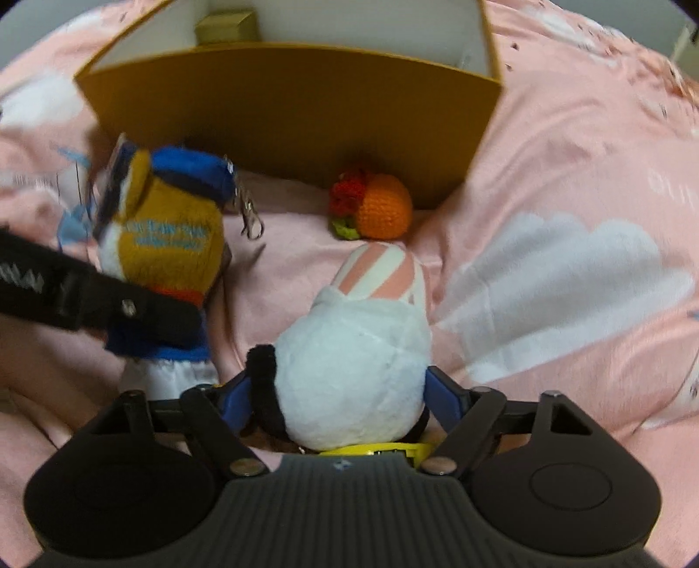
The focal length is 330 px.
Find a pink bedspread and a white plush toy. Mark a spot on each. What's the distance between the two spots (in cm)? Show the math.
Pink bedspread: at (562, 265), depth ≈ 13.4 cm
White plush toy: at (340, 379), depth ≈ 11.9 cm
Difference in the image plane ≈ 11.7 cm
Depth difference = 13.4 − 11.9 = 1.5 cm
Distance = √(difference in the image plane² + depth difference²) = √(11.7² + 1.5²) = 11.8 cm
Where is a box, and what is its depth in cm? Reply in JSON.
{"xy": [394, 85], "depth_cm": 13.7}
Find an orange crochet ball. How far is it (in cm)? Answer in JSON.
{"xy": [384, 216], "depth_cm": 18.5}
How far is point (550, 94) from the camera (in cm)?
18.5
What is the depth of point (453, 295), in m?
0.175
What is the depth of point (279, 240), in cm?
20.4
